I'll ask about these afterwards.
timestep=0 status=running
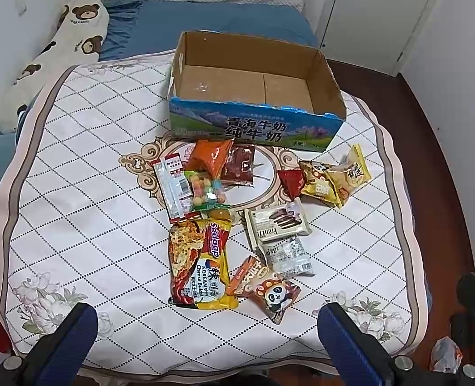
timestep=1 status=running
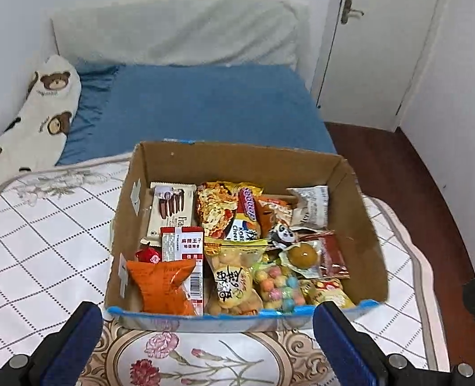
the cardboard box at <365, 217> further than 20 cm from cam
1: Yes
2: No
1
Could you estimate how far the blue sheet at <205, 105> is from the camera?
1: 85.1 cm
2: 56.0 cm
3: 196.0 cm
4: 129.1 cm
4
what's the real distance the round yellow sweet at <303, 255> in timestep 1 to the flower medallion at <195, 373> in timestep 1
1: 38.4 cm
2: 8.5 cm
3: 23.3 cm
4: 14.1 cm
3
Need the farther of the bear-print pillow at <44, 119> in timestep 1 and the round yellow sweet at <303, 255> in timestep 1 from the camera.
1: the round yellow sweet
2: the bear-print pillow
2
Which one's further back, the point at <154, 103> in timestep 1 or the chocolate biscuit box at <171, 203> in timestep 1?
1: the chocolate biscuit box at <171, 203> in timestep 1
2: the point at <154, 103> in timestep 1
2
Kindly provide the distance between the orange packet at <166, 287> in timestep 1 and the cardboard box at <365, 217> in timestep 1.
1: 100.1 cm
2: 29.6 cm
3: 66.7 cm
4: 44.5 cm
2
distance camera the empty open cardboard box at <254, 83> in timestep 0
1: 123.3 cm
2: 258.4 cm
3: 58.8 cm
3
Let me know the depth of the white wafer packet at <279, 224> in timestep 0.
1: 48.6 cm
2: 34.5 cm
1
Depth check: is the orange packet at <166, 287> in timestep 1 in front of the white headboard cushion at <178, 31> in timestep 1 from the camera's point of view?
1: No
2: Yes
2
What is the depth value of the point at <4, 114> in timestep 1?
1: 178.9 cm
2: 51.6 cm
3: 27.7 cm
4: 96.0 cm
4
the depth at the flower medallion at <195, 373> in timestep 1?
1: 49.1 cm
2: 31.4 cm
2
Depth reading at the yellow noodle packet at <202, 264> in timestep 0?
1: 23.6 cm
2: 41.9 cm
2
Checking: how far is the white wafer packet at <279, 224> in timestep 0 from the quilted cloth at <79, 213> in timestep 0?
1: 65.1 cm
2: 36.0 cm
2
